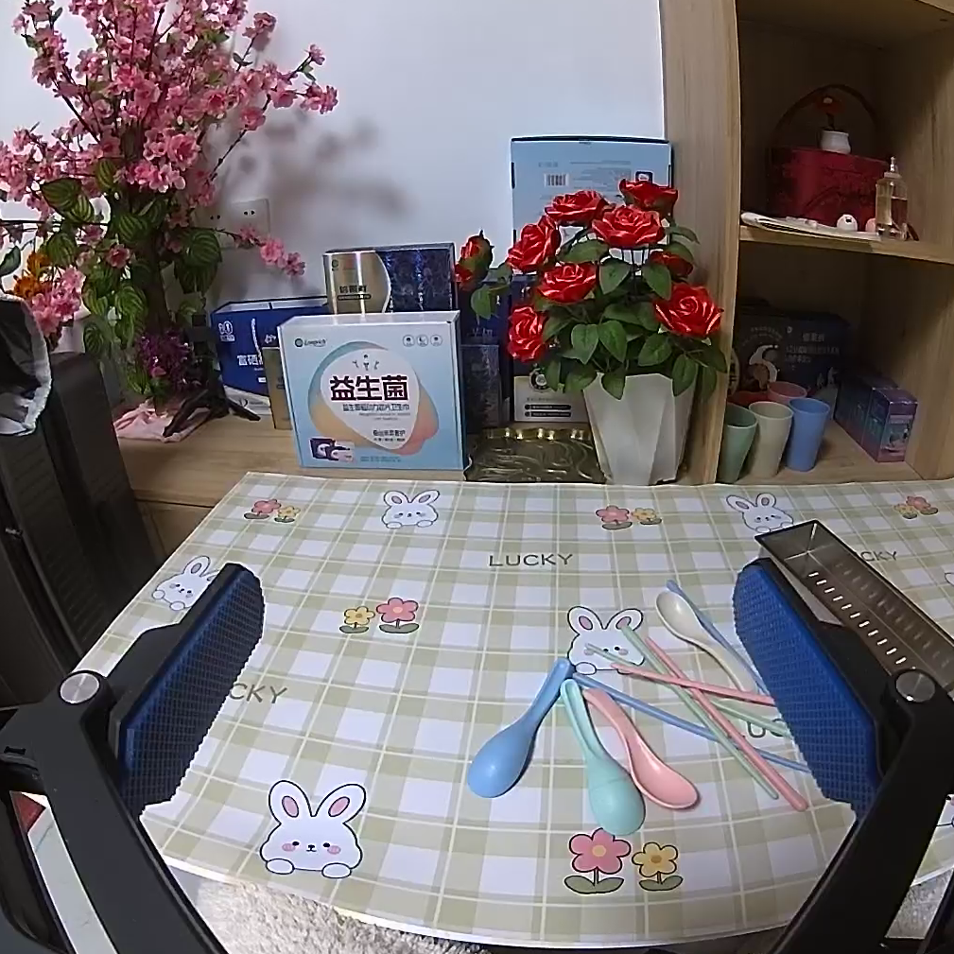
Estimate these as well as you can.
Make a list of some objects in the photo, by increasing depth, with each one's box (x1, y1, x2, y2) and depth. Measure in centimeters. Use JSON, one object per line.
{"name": "plastic spoon", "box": [561, 679, 645, 838], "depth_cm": 33.5}
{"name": "plastic spoon", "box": [583, 687, 699, 810], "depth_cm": 34.6}
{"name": "plastic spoon", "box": [466, 658, 573, 798], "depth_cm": 36.6}
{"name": "plastic spoon", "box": [655, 591, 749, 691], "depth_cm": 52.9}
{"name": "red rose plant", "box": [456, 179, 726, 397], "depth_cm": 65.6}
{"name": "glass bottle", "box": [876, 157, 908, 239], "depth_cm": 67.8}
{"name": "plastic cup", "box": [785, 397, 831, 472], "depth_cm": 79.4}
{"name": "red basket", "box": [767, 84, 888, 230], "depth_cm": 79.4}
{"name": "plastic cup", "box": [718, 404, 757, 483], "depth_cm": 80.8}
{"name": "plastic cup", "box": [748, 401, 793, 480], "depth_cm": 81.9}
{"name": "white blue box", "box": [279, 311, 467, 474], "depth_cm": 85.6}
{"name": "white blue box", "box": [511, 136, 673, 238], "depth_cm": 91.4}
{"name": "white blue box", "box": [210, 296, 329, 417], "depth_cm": 105.2}

